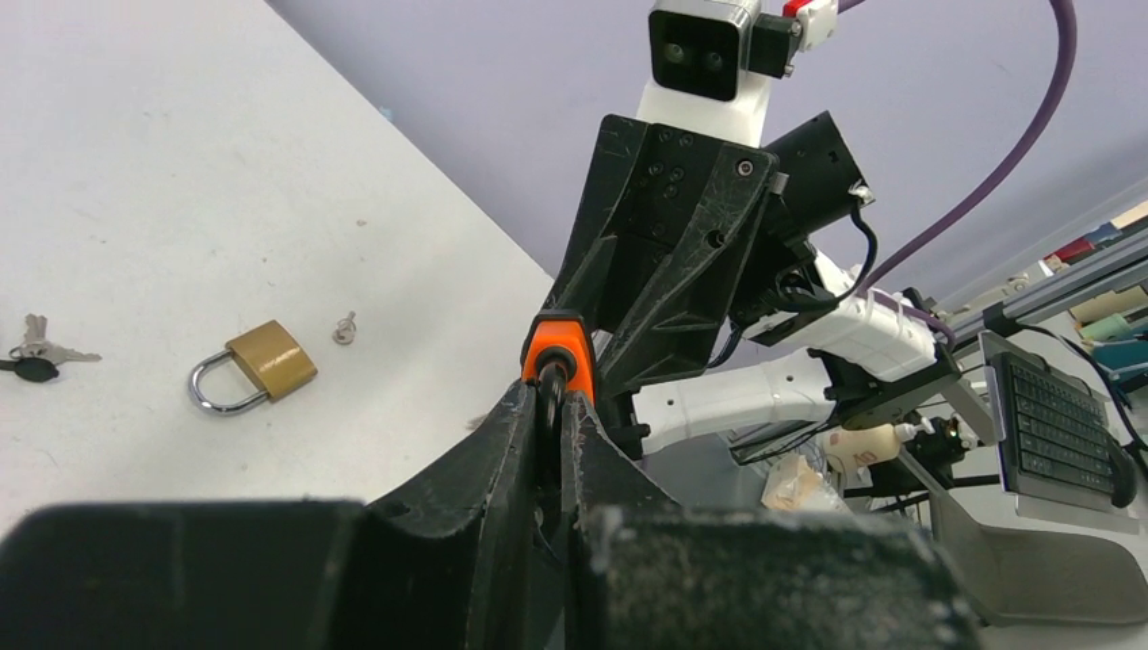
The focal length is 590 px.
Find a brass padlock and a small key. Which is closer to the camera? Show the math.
Brass padlock: at (264, 351), depth ~ 53.1 cm
Small key: at (34, 369), depth ~ 42.6 cm
Comparison: 42.6 < 53.1
Closer: small key
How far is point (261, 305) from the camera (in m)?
0.571
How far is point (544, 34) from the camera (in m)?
0.726
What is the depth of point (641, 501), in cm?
7.6
